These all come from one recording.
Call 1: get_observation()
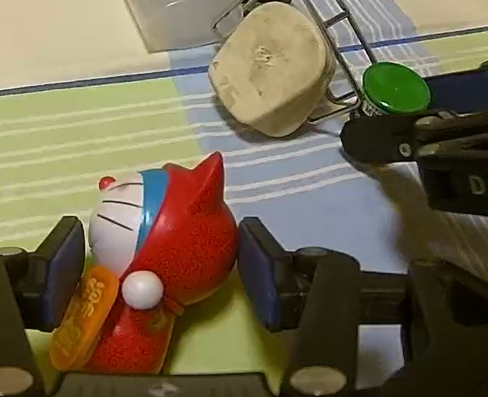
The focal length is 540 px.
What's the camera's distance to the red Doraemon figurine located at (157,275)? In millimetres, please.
Looks like 137 mm.
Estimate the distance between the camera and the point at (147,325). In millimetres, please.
136 mm or so.
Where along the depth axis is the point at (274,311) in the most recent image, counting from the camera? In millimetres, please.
Roughly 113 mm from the viewpoint.
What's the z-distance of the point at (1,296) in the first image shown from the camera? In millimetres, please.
I'd estimate 85 mm.
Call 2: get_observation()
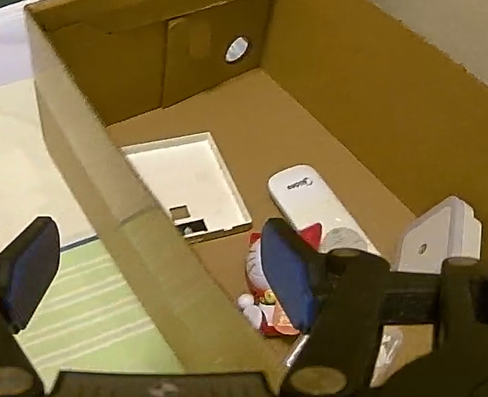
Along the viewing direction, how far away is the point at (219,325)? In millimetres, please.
About 215 mm.
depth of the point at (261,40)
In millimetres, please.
Approximately 453 mm.
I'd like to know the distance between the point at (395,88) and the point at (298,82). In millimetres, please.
My estimate is 106 mm.
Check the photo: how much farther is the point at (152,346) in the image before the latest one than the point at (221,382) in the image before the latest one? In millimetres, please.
I'd say 71 mm.
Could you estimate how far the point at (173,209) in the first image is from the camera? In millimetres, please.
Roughly 138 mm from the viewpoint.
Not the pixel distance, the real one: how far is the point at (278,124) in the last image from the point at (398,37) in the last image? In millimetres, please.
It's about 134 mm.
